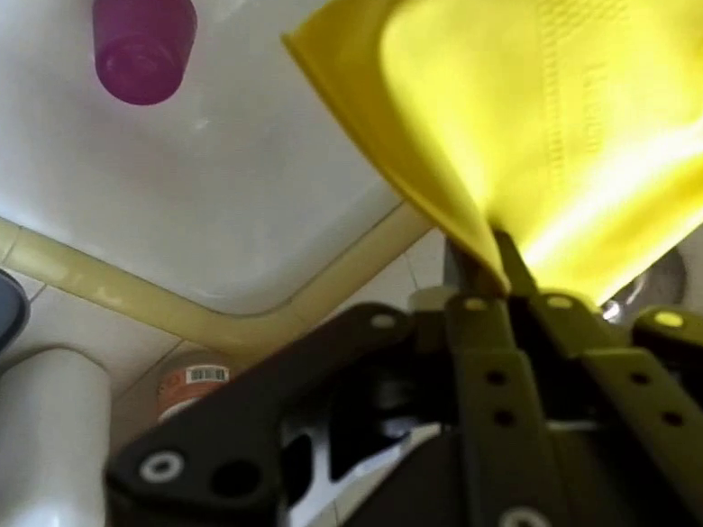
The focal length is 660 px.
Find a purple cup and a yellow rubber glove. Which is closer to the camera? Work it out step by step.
Purple cup: at (144, 10), depth ~ 46.5 cm
Yellow rubber glove: at (580, 64), depth ~ 15.7 cm
Comparison: 15.7 < 46.5
Closer: yellow rubber glove
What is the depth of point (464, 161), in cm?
15.5
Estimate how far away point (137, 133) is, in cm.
54.4
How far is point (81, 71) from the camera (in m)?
0.52
